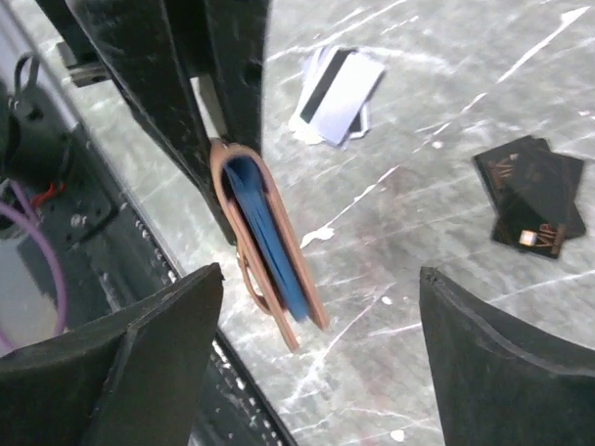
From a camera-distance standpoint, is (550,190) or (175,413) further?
(550,190)

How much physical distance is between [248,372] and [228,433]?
5.3 centimetres

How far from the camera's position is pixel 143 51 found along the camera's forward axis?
0.12 meters

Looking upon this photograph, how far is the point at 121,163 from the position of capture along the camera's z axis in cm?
45.8

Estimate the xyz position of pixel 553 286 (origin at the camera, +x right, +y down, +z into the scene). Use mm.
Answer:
(202, 50, 318)

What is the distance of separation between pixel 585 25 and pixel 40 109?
55.7 centimetres

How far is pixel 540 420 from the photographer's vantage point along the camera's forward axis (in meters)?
0.06

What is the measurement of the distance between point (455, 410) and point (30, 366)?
90mm

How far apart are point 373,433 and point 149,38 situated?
32.8 cm

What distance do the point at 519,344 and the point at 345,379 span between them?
297 mm

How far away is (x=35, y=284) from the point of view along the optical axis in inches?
17.98

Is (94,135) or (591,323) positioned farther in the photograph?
(94,135)

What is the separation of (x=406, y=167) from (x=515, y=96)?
11.2cm

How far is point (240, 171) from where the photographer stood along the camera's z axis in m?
0.15

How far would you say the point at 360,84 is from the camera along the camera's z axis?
0.39m

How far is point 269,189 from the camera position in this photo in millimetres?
146

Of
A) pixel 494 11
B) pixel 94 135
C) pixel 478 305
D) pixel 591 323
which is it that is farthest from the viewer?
pixel 94 135

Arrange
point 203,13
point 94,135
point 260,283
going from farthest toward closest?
1. point 94,135
2. point 260,283
3. point 203,13

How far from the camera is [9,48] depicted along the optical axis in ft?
1.74

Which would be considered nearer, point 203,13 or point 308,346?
point 203,13

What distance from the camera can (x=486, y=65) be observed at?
36.4 cm

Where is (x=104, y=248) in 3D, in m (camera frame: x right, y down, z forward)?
(-0.193, 0.026, 0.443)

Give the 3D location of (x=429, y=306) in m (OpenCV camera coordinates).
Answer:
(0.041, 0.026, 0.130)
